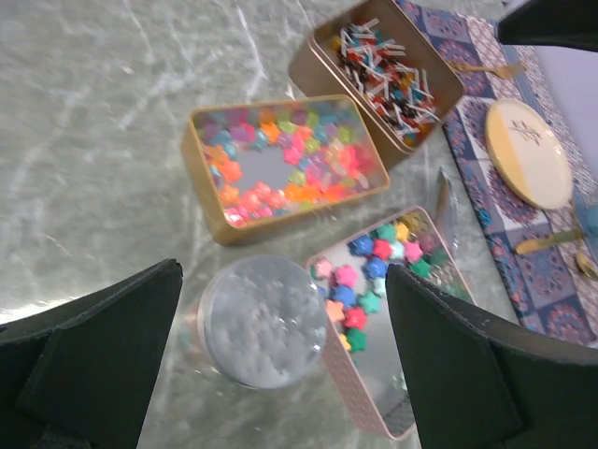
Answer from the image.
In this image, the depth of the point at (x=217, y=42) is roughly 16.2 in.
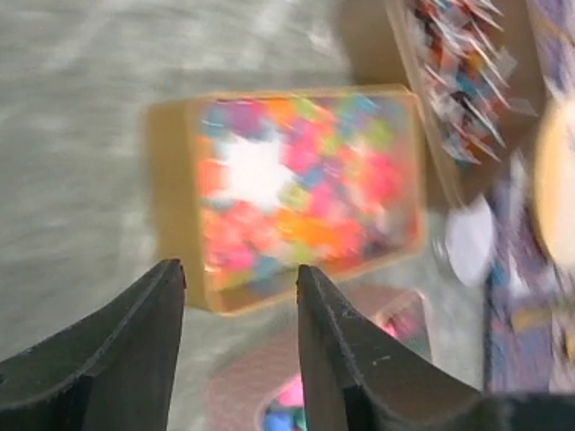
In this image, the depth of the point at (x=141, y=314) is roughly 4.1 in.
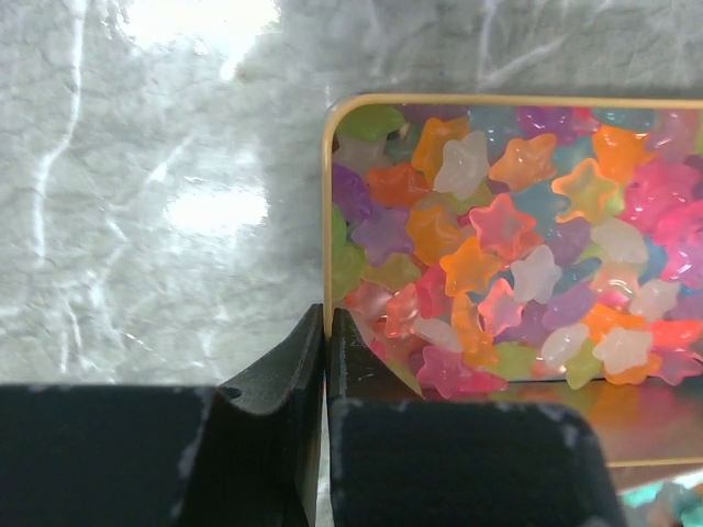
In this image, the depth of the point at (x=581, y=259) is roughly 6.4 in.
